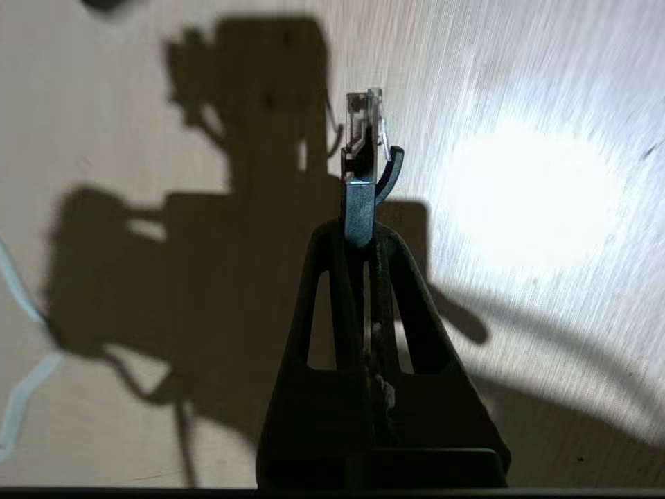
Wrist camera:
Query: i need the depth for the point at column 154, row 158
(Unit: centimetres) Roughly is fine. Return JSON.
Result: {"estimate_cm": 21}
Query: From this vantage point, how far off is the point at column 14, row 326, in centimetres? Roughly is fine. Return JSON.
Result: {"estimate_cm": 26}
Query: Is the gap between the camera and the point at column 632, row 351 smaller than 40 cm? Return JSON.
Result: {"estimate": true}
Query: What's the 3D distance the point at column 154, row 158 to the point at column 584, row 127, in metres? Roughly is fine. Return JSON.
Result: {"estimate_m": 0.19}
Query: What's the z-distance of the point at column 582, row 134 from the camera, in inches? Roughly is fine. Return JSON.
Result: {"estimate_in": 7}
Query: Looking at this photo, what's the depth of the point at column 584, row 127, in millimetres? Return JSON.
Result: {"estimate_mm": 177}
